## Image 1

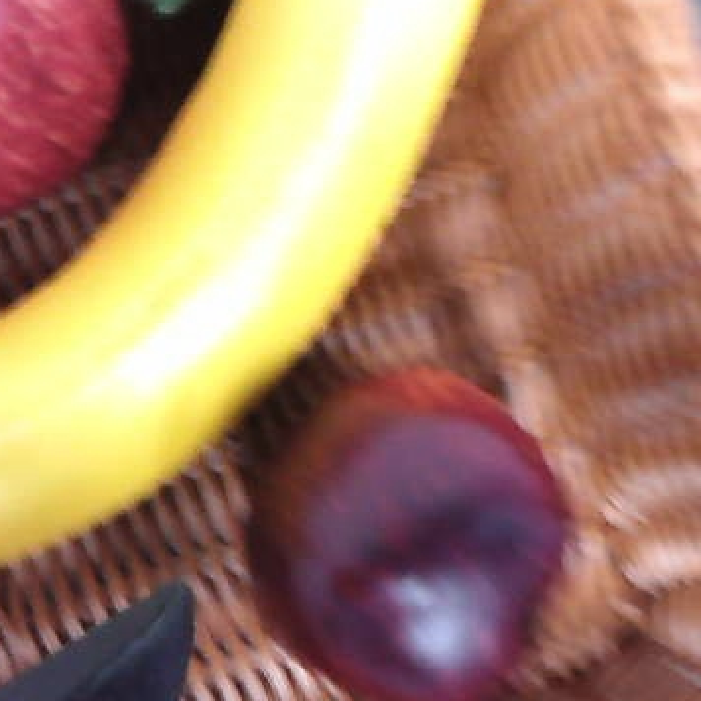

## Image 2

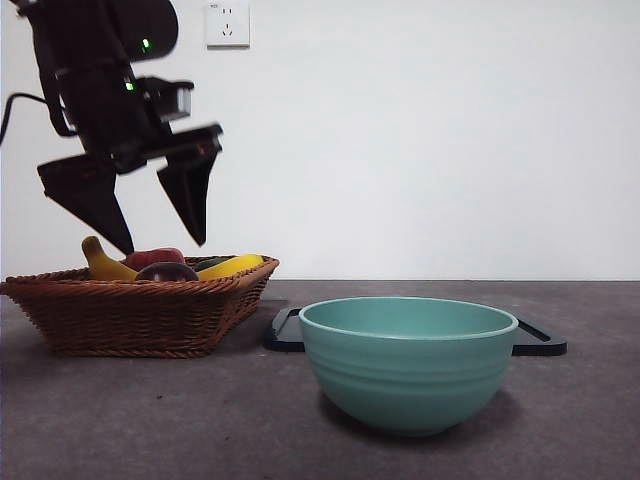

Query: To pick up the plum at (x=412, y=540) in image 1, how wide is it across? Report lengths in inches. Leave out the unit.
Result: 2.1
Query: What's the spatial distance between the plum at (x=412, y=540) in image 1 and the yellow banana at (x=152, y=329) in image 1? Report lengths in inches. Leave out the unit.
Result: 2.3
